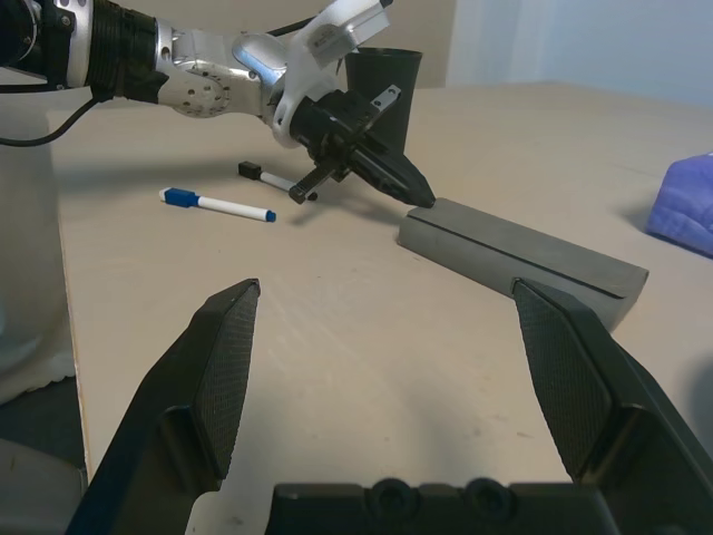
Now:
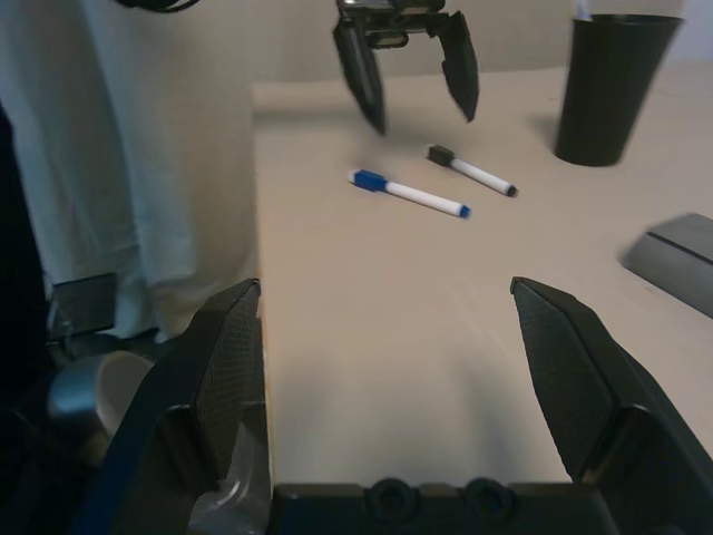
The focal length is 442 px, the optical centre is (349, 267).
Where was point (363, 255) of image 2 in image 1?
[177, 264]
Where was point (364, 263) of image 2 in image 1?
[178, 271]
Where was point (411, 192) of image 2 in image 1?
[222, 204]
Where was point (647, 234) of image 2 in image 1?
[407, 216]
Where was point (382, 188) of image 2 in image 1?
[195, 204]
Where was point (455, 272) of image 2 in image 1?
[263, 267]
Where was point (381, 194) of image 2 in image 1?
[193, 209]
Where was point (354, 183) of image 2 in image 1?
[166, 201]
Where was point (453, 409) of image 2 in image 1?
[264, 376]
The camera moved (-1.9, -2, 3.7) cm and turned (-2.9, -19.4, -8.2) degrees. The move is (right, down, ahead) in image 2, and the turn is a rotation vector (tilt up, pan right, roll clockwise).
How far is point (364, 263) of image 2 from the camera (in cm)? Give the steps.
In image 1: (178, 271)
Lens distortion: small
With the camera's turn undone = (178, 271) rotated by (2.9, 19.4, 8.2) degrees = (338, 236)
Shift in y = 236 - 263 = -27 px
Pixels from centre = 236 - 267 = -31 px
Depth = (focal length * move down - pixels from centre * move ahead) / shift = (442 * (-2) - (-31) * 3.7) / (-27) = (-884 - (-114.7)) / (-27) = -769.3 / (-27) = 28.5 cm
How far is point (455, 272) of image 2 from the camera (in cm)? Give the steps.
In image 1: (263, 267)
Lens distortion: small
With the camera's turn undone = (263, 267) rotated by (2.9, 19.4, 8.2) degrees = (416, 243)
Shift in x = 416 - 455 = -39 px
Pixels from centre = 416 - 349 = 67 px
Depth = (focal length * move right - pixels from centre * move ahead) / shift = (442 * (-1.9) - 67 * 3.7) / (-39) = (-839.8 - 247.9) / (-39) = -1087.7 / (-39) = 27.9 cm
